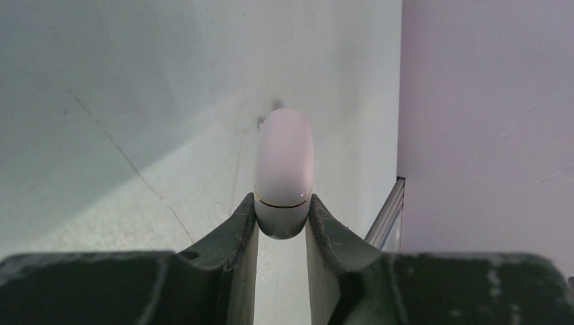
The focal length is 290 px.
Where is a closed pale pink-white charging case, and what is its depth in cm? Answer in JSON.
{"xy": [283, 162], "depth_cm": 10.6}
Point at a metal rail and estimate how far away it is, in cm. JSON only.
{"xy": [386, 213], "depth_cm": 57.9}
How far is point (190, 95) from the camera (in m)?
0.158
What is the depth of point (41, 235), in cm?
11.4
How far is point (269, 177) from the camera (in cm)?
10.5
